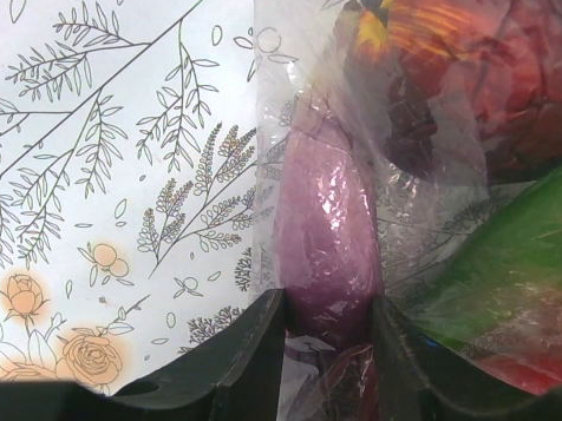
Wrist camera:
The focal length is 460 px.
[request] Is the green vegetable seen at [554, 231] at a distance of more than 30 millimetres from the gripper's fingertips, in a straight line?
[reply] Yes.
[request] Quick one: is the dark maroon fruit seen at [495, 66] right or left of the gripper in the frame?
[reply] Right.
[request] In image coordinates, must the dark maroon fruit seen at [495, 66] move up or down to reach the green vegetable seen at [554, 231]?
[reply] Down.
